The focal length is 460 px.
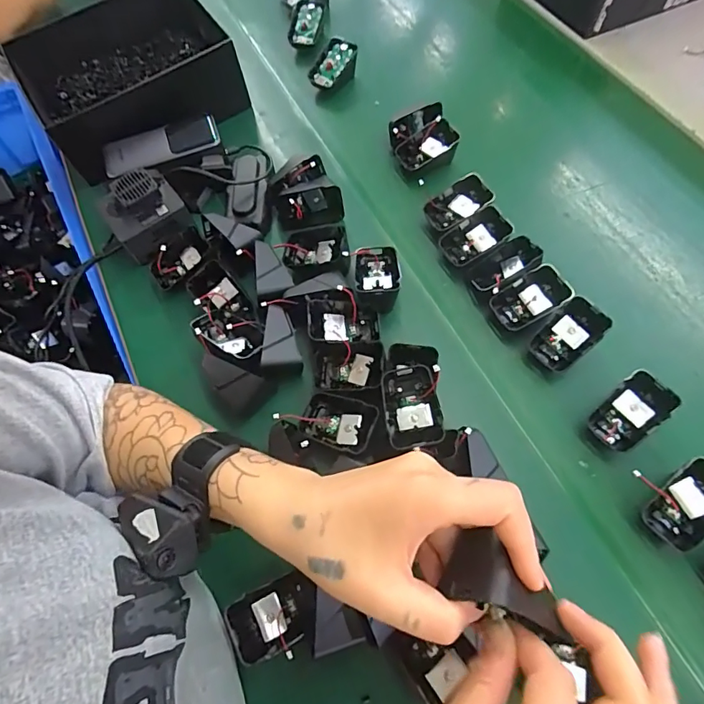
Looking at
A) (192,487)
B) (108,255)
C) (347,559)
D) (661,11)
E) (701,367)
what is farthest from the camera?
(661,11)

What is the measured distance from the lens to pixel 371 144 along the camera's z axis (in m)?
0.594

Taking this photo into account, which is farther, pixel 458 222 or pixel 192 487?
pixel 458 222

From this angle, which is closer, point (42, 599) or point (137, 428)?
point (42, 599)

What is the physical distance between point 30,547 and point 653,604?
16.35 inches

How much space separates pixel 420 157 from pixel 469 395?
299 millimetres

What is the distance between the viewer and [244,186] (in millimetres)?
503

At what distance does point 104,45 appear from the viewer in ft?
2.028

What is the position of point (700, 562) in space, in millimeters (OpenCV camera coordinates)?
(277, 167, 366)

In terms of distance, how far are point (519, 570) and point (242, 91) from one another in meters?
0.607

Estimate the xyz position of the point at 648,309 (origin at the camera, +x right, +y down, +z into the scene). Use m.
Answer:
(0.301, -0.043, 0.468)

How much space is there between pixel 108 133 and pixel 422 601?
61.8 cm

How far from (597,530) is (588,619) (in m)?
0.181

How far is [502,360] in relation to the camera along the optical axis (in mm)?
449

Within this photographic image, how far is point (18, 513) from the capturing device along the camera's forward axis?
7.94 inches

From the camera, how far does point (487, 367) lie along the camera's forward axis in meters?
0.437

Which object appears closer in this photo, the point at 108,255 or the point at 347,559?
the point at 347,559

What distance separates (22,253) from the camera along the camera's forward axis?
0.656 m

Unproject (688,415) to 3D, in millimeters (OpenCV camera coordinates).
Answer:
(307, 58, 420)

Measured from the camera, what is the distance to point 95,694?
190mm

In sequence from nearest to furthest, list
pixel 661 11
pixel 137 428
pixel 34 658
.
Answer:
pixel 34 658
pixel 137 428
pixel 661 11

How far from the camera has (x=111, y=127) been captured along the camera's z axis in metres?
0.556

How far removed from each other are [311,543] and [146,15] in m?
0.709
